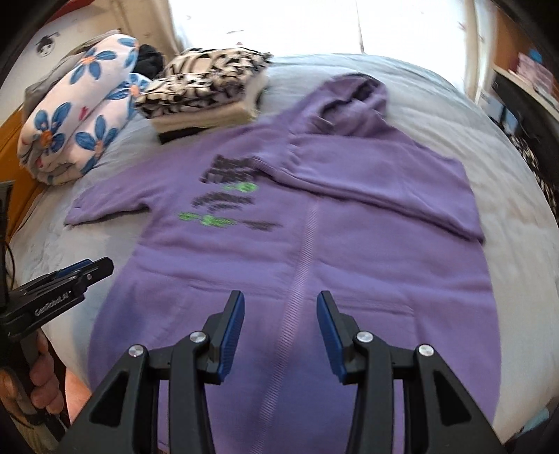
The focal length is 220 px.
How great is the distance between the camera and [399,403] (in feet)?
0.35

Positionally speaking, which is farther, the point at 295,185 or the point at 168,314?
the point at 295,185

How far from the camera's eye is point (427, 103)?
0.43 metres

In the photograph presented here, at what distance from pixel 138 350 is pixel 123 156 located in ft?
2.08

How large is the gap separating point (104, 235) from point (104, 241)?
0.02 meters

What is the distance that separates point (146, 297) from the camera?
206 millimetres

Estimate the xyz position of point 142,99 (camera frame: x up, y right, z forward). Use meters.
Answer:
(0.330, -0.322, 0.340)

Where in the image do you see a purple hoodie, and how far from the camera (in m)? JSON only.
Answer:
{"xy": [314, 251], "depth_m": 0.229}

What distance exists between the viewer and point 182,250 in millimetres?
246

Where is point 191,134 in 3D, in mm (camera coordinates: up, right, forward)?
(264, -220, 454)

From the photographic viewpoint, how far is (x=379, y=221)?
243mm

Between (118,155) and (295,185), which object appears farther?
(118,155)

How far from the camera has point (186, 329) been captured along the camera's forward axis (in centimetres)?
18.0

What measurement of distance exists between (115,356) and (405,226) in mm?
384

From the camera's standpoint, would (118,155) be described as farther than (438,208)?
Yes

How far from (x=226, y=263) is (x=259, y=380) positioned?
0.13 metres

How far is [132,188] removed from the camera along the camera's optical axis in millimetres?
342

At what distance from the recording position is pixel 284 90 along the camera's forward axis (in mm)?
503
